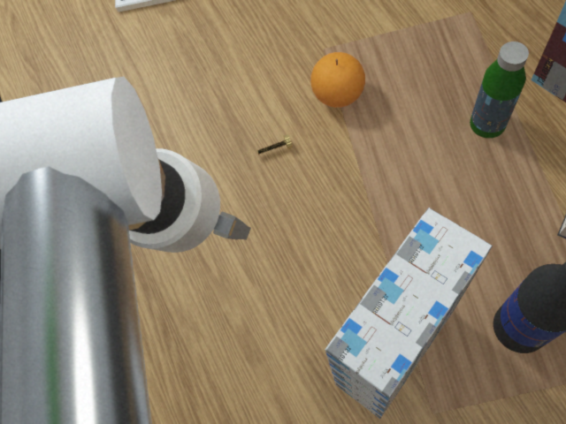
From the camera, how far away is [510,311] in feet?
1.973

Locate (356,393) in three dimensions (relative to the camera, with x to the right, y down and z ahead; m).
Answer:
(0.074, 0.182, 0.593)

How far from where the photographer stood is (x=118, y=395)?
0.239 metres

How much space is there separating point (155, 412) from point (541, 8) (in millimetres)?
753

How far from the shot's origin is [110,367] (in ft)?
0.801

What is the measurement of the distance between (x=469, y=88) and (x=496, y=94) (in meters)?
0.124

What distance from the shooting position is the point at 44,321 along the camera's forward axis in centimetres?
24.6

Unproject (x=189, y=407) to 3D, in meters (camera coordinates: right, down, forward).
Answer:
(-0.109, 0.228, 0.685)

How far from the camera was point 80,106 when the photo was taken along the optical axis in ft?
0.963

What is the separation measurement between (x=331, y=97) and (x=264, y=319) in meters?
0.300

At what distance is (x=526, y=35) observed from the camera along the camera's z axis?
32.72 inches

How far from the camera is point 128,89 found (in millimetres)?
330

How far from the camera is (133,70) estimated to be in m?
0.892

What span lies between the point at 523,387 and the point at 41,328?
0.563 m

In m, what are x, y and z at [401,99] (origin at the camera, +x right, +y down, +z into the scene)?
(0.163, -0.155, 0.813)

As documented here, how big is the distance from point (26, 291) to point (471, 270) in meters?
0.347

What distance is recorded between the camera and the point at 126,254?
0.290m

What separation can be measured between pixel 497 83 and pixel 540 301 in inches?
10.61
